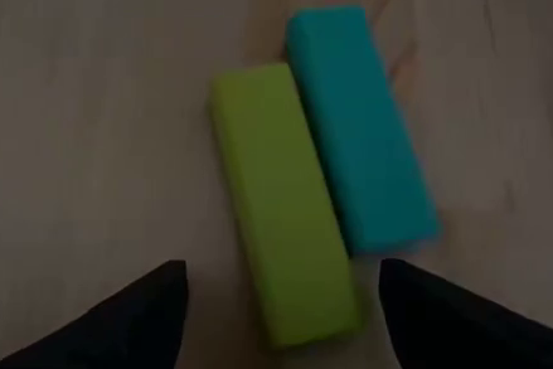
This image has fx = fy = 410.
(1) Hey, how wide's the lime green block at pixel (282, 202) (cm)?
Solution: 2.4 cm
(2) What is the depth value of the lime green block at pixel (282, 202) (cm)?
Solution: 10.6 cm
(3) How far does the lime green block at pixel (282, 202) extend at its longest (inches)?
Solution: 3.0 in
